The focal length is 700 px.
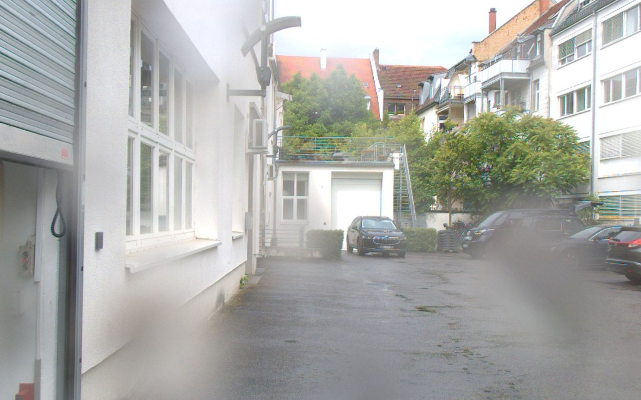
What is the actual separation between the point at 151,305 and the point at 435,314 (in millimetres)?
6027

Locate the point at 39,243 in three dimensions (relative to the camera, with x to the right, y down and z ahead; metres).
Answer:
(-1.54, 0.23, 3.75)

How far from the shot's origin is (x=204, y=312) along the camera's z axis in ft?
28.0

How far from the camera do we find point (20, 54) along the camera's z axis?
2.97 metres

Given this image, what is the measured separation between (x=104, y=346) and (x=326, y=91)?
60.2 m

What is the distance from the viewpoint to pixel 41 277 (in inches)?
146

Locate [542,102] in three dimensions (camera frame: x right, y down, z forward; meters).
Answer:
(14.43, -6.01, 46.21)

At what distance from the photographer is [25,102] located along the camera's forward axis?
3.05 m

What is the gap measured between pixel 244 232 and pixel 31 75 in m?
10.1

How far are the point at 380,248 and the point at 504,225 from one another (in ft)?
16.7

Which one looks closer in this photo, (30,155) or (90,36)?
(30,155)

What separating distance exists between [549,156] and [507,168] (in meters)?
2.49

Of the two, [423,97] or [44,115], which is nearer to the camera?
[44,115]

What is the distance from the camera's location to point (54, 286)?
377 cm

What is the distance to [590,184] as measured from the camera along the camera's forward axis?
40.4 m

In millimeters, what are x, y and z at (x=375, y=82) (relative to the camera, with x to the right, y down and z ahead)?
(6219, -12671, 79601)

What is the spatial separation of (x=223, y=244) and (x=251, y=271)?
6.35 meters

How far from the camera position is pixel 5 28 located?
2848 millimetres

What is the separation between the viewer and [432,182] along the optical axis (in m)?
39.5

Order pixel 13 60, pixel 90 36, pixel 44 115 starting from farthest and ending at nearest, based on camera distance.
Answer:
pixel 90 36
pixel 44 115
pixel 13 60

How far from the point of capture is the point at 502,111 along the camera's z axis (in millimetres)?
47807

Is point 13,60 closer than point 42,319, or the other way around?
point 13,60

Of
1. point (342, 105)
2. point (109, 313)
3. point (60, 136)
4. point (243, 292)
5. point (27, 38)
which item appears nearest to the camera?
point (27, 38)
